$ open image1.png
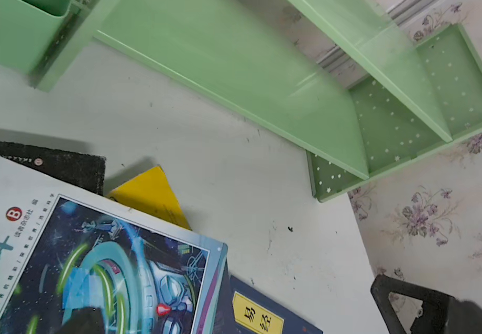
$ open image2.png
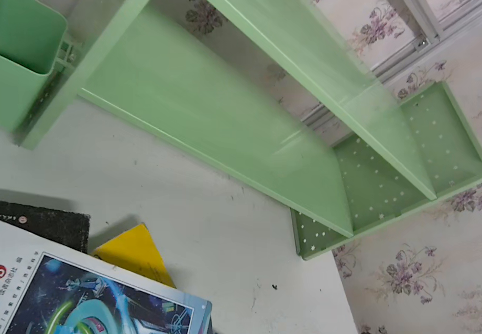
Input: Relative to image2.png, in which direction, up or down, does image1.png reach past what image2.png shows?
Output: down
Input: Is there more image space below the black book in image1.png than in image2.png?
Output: yes
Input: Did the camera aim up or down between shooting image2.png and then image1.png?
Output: down
